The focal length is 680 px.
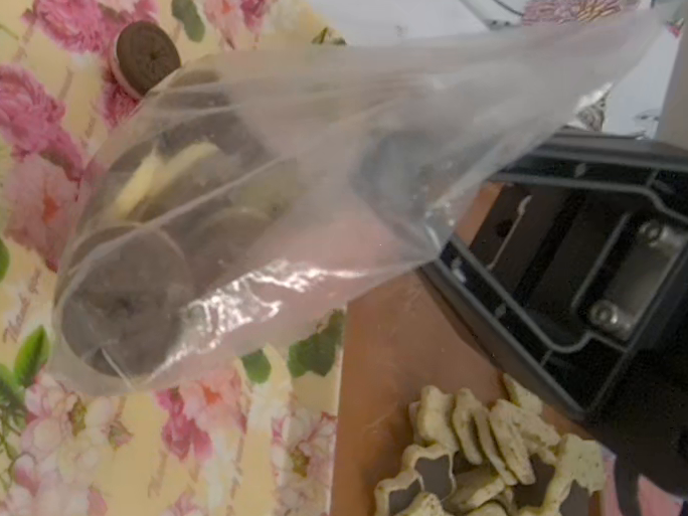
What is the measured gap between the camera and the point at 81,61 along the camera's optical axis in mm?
236

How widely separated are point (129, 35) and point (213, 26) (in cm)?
6.3

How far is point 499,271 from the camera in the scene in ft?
0.676

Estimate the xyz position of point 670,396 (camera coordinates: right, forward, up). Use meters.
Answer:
(0.068, 0.193, -0.028)

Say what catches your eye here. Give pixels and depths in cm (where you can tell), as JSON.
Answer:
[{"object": "clear bag", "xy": [341, 200]}, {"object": "brown tray", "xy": [381, 369], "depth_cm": 34.3}]

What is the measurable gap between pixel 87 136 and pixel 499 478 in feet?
0.734

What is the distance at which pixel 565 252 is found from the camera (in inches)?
7.82

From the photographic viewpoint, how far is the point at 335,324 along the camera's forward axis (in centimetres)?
30.7

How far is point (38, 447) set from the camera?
191 mm

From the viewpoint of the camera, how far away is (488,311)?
193mm

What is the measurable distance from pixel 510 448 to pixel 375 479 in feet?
0.183

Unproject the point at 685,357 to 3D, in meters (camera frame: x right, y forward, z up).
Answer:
(0.073, 0.198, -0.020)

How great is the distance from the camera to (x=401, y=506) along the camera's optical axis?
311mm

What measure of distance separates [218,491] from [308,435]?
49 mm

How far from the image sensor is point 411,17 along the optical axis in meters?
0.468
